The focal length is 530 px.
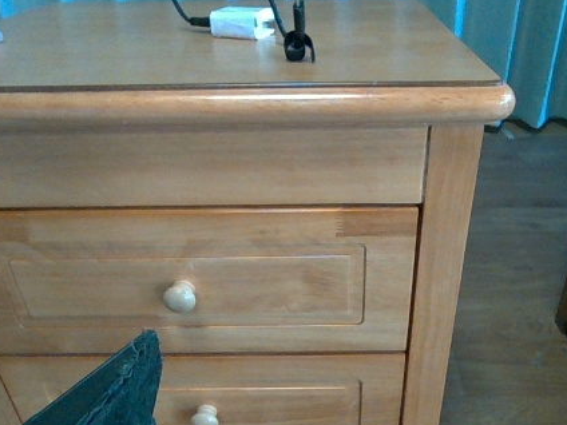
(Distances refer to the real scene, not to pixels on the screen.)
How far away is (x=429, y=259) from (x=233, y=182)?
16.4 cm

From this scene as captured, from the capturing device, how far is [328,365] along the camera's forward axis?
0.477 m

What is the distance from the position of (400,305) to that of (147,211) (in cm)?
21.5

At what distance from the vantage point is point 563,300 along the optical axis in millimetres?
810

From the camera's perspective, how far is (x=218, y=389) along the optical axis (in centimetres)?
50.0

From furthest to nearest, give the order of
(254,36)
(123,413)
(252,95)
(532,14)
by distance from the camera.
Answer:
(532,14) > (254,36) > (252,95) > (123,413)

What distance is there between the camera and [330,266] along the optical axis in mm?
421

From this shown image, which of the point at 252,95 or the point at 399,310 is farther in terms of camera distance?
the point at 399,310

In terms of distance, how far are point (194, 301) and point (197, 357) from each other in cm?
8.0

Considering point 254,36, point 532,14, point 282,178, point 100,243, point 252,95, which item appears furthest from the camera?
point 532,14

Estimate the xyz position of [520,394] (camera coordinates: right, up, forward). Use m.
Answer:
(0.336, -0.258, 0.720)

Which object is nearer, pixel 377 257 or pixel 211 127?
pixel 211 127

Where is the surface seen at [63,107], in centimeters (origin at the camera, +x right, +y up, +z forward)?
(-14.1, 6.8, 35.6)

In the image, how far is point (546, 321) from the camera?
0.843 metres

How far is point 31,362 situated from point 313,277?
0.274m

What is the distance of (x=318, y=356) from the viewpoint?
47.2cm

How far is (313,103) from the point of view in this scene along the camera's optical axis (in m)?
0.344

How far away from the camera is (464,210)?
38.9 centimetres

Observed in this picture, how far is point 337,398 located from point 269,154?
0.259 metres

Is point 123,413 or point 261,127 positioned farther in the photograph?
point 261,127

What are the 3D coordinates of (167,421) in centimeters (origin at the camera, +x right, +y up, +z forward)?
(-11.3, -20.6, 52.7)

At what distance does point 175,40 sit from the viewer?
477mm

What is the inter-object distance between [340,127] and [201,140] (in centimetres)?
9.6
